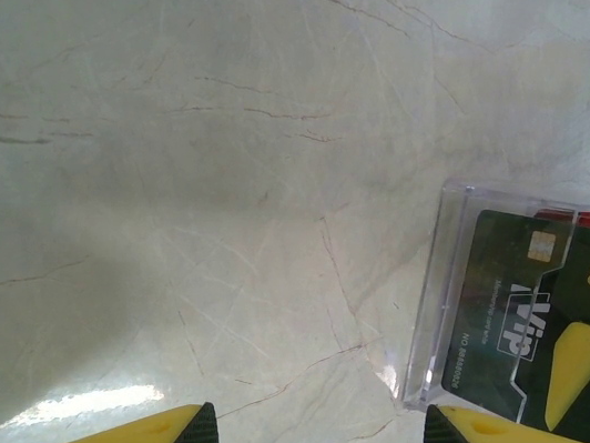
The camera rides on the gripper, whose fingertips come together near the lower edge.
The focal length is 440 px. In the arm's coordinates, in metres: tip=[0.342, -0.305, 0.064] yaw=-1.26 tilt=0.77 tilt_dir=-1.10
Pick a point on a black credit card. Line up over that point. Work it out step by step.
Black credit card: pixel (531, 267)
Spot straight below the gripper: (211, 351)
Gap right in the image ≈ 0.122 m
Gap up in the image ≈ 0.003 m
Image right, in the arm's axes = (cos(yaw), sin(yaw)) = (cos(-1.26), sin(-1.26)) = (0.306, -0.952)
Image up, in the arm's axes = (-sin(yaw), cos(yaw)) = (0.952, 0.306)
Move = gap right × image right + gap up × image up = 0.122 × (0.306, -0.952) + 0.003 × (0.952, 0.306) = (0.040, -0.115) m
Target = tip + move = (0.342, -0.305) + (0.040, -0.115) = (0.382, -0.420) m
Length of the move = √(0.040² + (-0.115)²) = 0.122 m
Lined up already (within 0.02 m)? 0.122 ≥ 0.02, so no
